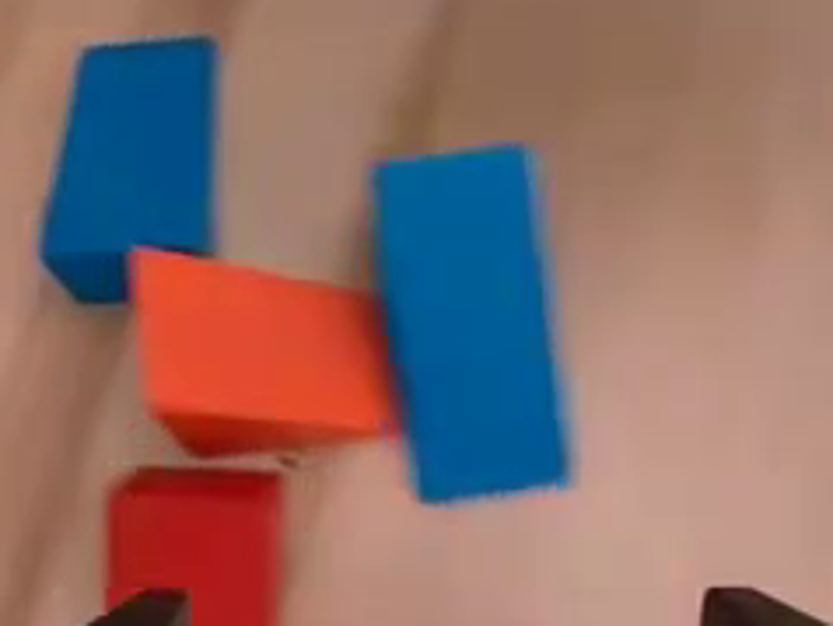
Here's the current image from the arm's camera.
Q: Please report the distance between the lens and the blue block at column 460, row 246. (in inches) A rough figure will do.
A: The depth is 8 inches.
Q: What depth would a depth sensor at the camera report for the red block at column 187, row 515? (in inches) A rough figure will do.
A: The depth is 8 inches.
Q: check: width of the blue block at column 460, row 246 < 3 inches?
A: Yep
